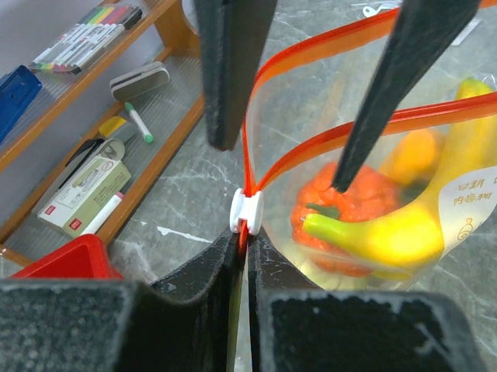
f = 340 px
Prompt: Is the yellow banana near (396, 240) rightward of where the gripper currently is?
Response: Yes

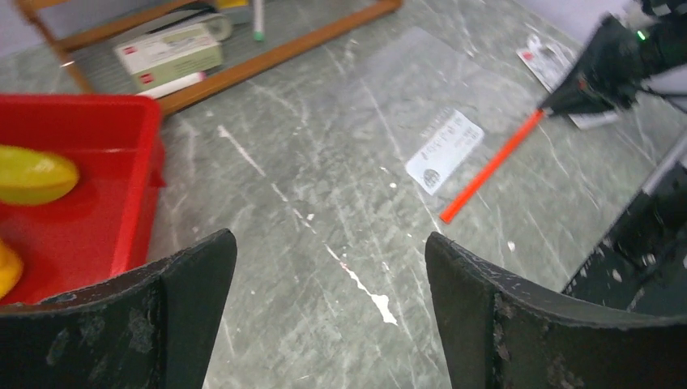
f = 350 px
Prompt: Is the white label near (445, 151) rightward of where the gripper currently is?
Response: Yes

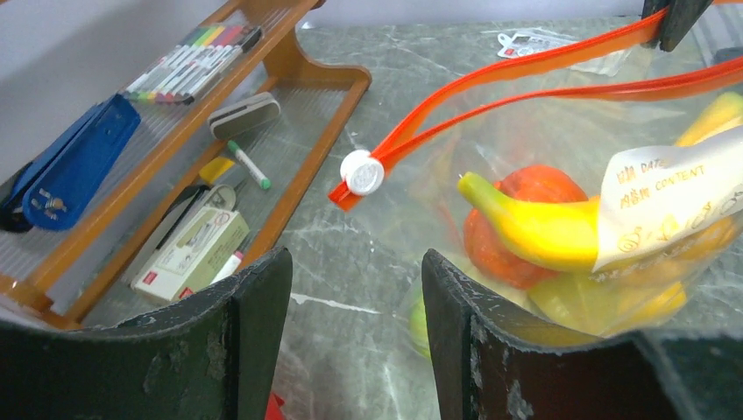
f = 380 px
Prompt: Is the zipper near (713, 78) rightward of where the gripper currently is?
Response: Yes

